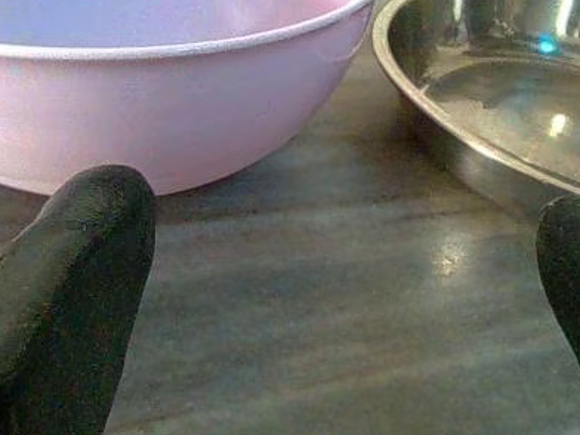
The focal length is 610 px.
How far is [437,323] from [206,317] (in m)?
0.05

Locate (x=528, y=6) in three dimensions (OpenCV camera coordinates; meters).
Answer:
(0.099, -0.087, 0.237)

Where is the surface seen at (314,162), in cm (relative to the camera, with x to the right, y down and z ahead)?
(0.7, -1.7, 18.4)

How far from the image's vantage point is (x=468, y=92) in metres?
0.21

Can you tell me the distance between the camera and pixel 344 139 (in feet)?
0.64

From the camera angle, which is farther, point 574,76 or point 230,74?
point 574,76

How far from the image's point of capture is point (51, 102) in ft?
0.34

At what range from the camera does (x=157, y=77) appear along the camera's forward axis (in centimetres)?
10.3

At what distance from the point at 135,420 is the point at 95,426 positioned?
0.139 feet

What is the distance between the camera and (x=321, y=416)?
0.397ft

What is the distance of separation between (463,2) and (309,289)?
148 mm

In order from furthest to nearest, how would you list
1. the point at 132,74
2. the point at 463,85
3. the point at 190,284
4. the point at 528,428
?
1. the point at 463,85
2. the point at 190,284
3. the point at 528,428
4. the point at 132,74

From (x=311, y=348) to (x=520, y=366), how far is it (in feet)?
0.15

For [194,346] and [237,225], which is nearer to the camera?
[194,346]

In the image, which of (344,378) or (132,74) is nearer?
(132,74)

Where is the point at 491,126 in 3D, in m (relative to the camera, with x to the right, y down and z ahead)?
(0.069, -0.031, 0.200)

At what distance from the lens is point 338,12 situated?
11.8 centimetres

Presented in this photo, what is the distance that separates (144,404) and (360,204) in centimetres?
8.0

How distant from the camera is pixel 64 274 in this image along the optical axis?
0.07 meters

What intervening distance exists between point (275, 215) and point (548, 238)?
0.268 feet

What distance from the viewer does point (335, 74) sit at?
0.458 feet

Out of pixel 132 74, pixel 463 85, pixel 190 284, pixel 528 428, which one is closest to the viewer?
pixel 132 74

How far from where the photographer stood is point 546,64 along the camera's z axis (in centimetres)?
23.1
